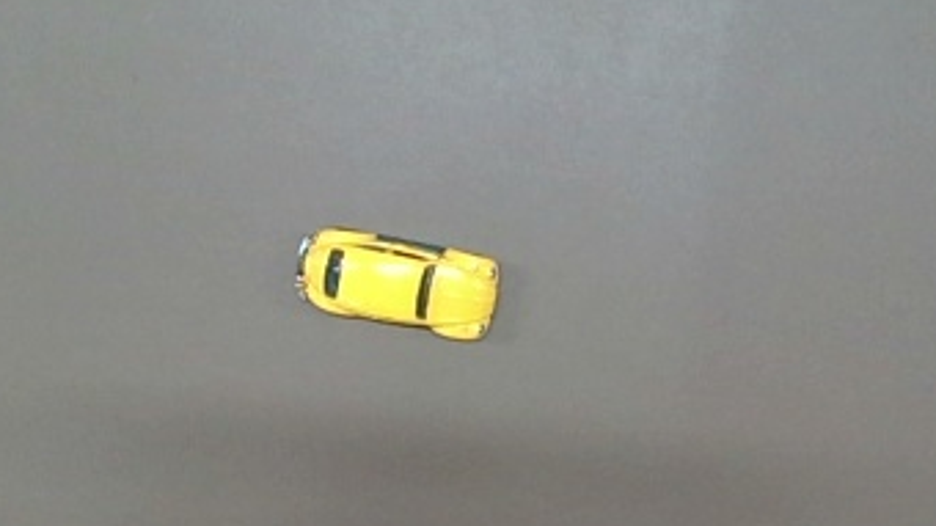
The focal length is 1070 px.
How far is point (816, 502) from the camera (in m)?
0.611
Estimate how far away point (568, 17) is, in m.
0.571
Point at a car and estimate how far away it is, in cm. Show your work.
Pixel: (362, 276)
Edges: (299, 262), (496, 302)
Size in the image = sqrt((496 - 299)^2 + (302 - 262)^2) = 201 px
Physical size ≈ 10.8 cm
Depth = focal length * physical size / size in the image = 1070 * 10.8 / 201 = 57.5 cm
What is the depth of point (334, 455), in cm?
61.0
